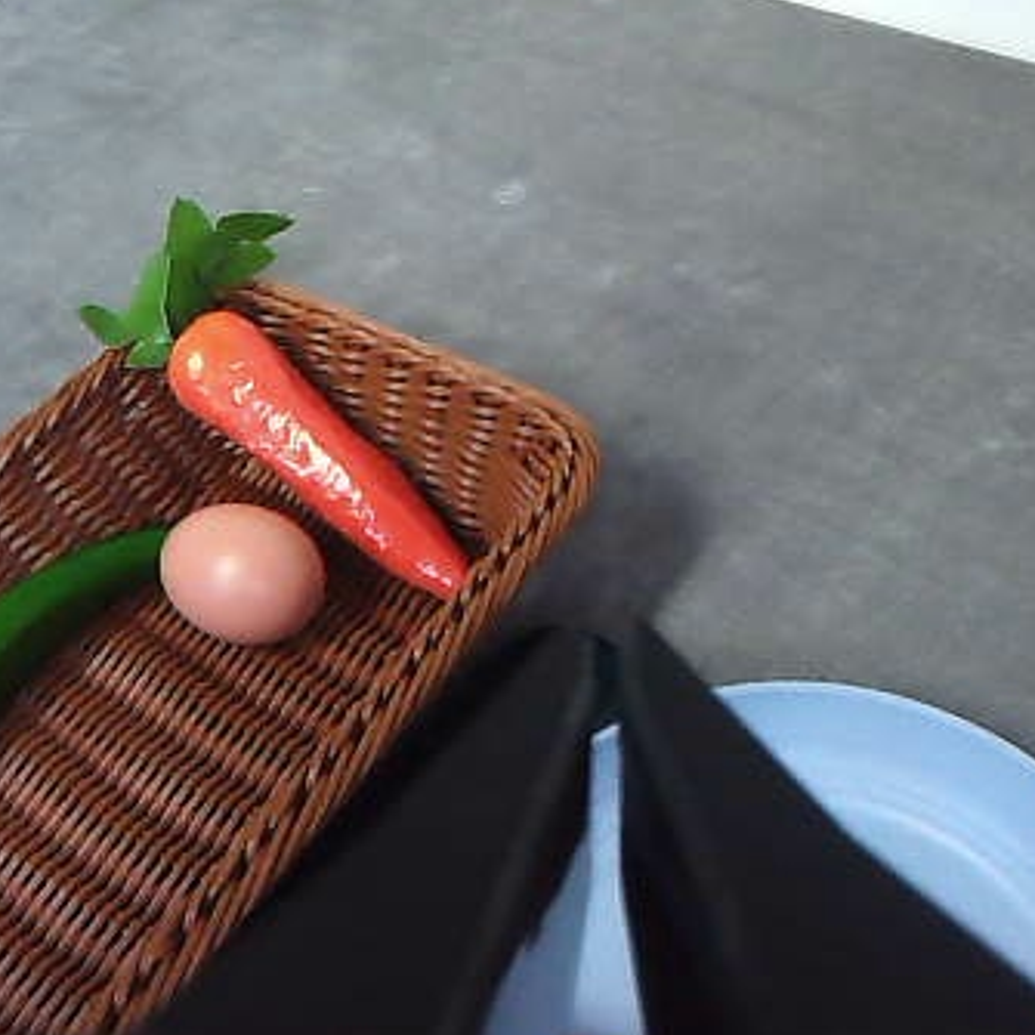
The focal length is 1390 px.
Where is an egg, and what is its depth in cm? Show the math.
Position in the image: (242, 566)
Opposite edges: (162, 574), (322, 574)
Size in pixels = 322 − 162 = 160 px
Real size ≈ 5.1 cm
Depth = focal length × real size ÷ size in pixels = 1390 × 5.1 ÷ 160 = 44.3 cm
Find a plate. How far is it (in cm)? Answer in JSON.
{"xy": [1011, 851], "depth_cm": 37.3}
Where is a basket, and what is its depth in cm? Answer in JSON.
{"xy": [152, 783], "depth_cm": 43.0}
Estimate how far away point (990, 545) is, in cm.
47.2
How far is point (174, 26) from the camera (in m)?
0.835
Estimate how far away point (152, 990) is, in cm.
32.7
